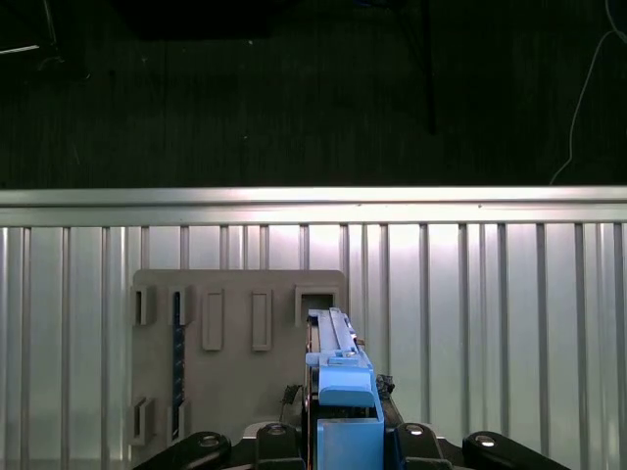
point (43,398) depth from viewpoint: 0.38 metres
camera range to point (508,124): 1.20 metres
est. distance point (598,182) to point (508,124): 0.34 metres
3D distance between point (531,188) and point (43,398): 0.53 metres
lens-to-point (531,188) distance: 0.39 metres
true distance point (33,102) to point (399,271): 1.33 metres
